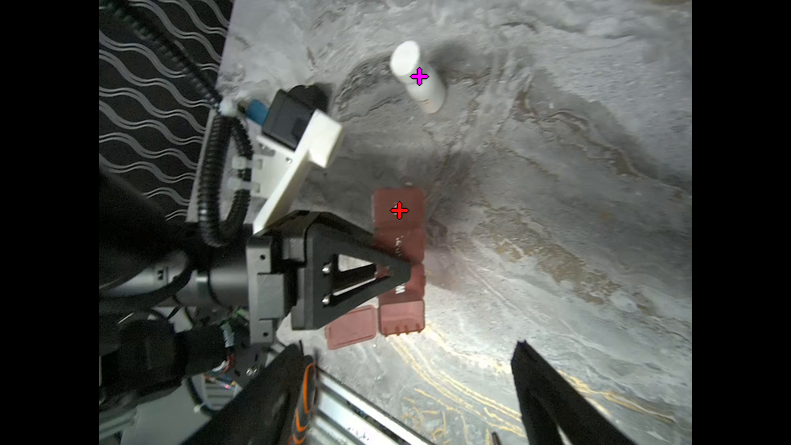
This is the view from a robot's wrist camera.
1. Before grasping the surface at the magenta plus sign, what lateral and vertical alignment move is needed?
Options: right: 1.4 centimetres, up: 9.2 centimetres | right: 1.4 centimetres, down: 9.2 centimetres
right: 1.4 centimetres, up: 9.2 centimetres
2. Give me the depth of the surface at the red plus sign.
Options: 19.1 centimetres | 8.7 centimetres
19.1 centimetres
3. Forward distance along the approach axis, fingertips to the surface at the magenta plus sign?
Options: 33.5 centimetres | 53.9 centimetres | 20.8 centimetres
20.8 centimetres
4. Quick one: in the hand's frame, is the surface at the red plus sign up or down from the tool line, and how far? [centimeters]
up: 0.5 centimetres
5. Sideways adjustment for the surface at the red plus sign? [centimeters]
left: 0.5 centimetres
